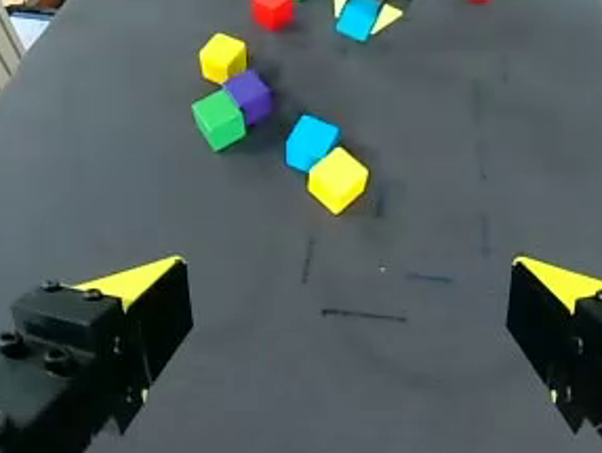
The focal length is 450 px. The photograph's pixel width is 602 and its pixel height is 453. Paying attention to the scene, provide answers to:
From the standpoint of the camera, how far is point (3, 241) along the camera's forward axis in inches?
12.23

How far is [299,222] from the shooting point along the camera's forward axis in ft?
1.079

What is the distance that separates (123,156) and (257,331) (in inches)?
6.96

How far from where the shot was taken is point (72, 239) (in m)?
0.317

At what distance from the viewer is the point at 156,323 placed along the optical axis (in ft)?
0.314

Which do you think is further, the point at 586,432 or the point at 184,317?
the point at 586,432

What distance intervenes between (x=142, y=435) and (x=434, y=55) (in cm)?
41.3

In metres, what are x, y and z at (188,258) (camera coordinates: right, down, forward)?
(-0.081, 0.025, 0.315)

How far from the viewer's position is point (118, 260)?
31.2 cm

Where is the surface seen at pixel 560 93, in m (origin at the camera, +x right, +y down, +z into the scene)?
(0.263, -0.124, 0.381)

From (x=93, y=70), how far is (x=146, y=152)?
119 millimetres

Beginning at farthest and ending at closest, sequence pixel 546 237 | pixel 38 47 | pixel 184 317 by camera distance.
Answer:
pixel 38 47
pixel 546 237
pixel 184 317

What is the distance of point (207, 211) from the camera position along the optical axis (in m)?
0.330

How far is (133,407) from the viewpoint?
0.271 ft

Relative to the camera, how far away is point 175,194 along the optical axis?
334mm

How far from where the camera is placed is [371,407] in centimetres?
27.7

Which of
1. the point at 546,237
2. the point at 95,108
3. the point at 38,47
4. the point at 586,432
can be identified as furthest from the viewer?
the point at 38,47

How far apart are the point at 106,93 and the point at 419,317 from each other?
324 mm

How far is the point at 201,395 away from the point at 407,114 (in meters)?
0.279

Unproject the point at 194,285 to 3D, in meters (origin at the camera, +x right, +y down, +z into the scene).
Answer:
(-0.075, 0.044, 0.308)

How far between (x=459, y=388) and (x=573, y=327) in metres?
0.231

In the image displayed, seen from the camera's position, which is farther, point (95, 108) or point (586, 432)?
point (95, 108)
